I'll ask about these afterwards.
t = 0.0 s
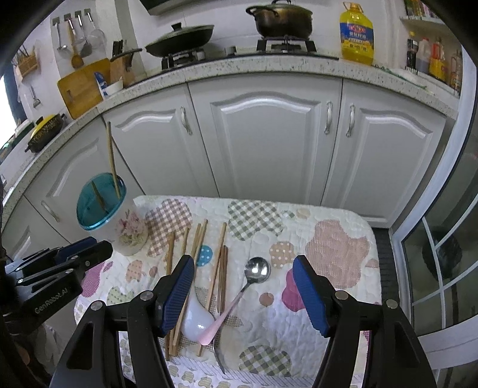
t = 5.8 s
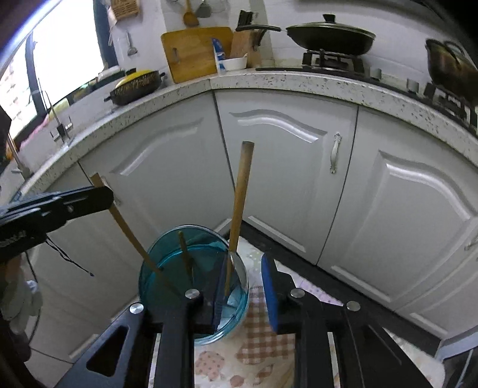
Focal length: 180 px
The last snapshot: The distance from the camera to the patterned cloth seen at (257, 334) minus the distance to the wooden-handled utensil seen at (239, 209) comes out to 0.074 m.
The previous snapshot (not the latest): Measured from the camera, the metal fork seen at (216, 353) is 0.203 m away.
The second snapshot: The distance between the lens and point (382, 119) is 0.244 m.
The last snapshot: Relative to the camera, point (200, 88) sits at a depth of 0.456 m.
